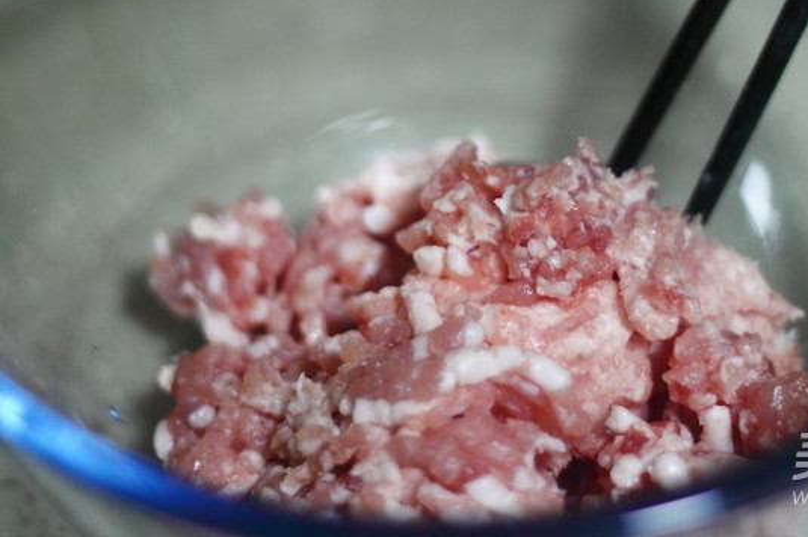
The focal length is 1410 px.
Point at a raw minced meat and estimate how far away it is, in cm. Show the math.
Pixel: (473, 344)
Opposite edges: (160, 376), (790, 344)
Size in pixels = sqrt((790 - 160)^2 + (376 - 344)^2) = 631 px
Physical size ≈ 11.5 cm
Distance from the camera = focal length * physical size / size in pixels = 1410 * 11.5 / 631 = 25.7 cm
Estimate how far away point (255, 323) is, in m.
0.302
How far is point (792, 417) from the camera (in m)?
0.241
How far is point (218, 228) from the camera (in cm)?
31.4
